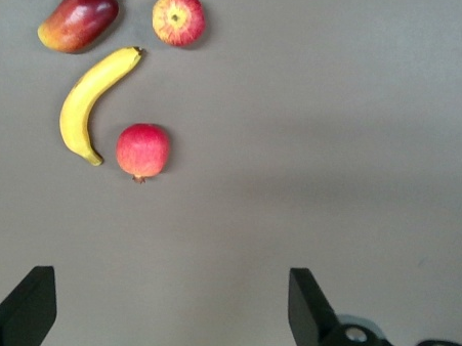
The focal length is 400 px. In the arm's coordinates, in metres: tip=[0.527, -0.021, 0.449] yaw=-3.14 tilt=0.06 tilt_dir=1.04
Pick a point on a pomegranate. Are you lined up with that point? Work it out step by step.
Pomegranate: pixel (142, 144)
Spot straight below the gripper: (199, 137)
Gap right in the image ≈ -0.077 m
Gap up in the image ≈ -0.001 m
Image right, in the arm's axes = (cos(yaw), sin(yaw)) = (cos(-3.14), sin(-3.14)) = (-1.000, -0.002)
Image up, in the arm's axes = (-sin(yaw), cos(yaw)) = (0.002, -1.000)
Move = gap right × image right + gap up × image up = -0.077 × (-1.000, -0.002) + (-0.001) × (0.002, -1.000) = (0.077, 0.001) m
Target = tip + move = (0.527, -0.021) + (0.077, 0.001) = (0.604, -0.020) m
Length of the move = √(0.077² + 0.001²) = 0.077 m
Lined up (within 0.02 m)? 0.077 ≥ 0.02, so no
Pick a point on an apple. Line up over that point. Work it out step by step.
Apple: pixel (178, 16)
Spot straight below the gripper: (199, 137)
Gap right in the image ≈ -0.023 m
Gap up in the image ≈ 0.170 m
Image right, in the arm's axes = (cos(yaw), sin(yaw)) = (cos(-3.14), sin(-3.14)) = (-1.000, -0.002)
Image up, in the arm's axes = (-sin(yaw), cos(yaw)) = (0.002, -1.000)
Move = gap right × image right + gap up × image up = -0.023 × (-1.000, -0.002) + 0.170 × (0.002, -1.000) = (0.023, -0.170) m
Target = tip + move = (0.527, -0.021) + (0.023, -0.170) = (0.550, -0.191) m
Length of the move = √(0.023² + (-0.170)²) = 0.172 m
Lined up to begin with (within 0.02 m)? 0.172 ≥ 0.02, so no
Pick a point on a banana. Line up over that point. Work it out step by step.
Banana: pixel (122, 61)
Spot straight below the gripper: (199, 137)
Gap right in the image ≈ -0.107 m
Gap up in the image ≈ 0.115 m
Image right, in the arm's axes = (cos(yaw), sin(yaw)) = (cos(-3.14), sin(-3.14)) = (-1.000, -0.002)
Image up, in the arm's axes = (-sin(yaw), cos(yaw)) = (0.002, -1.000)
Move = gap right × image right + gap up × image up = -0.107 × (-1.000, -0.002) + 0.115 × (0.002, -1.000) = (0.107, -0.115) m
Target = tip + move = (0.527, -0.021) + (0.107, -0.115) = (0.634, -0.136) m
Length of the move = √(0.107² + (-0.115)²) = 0.157 m
Lined up to begin with (within 0.02 m)? 0.157 ≥ 0.02, so no
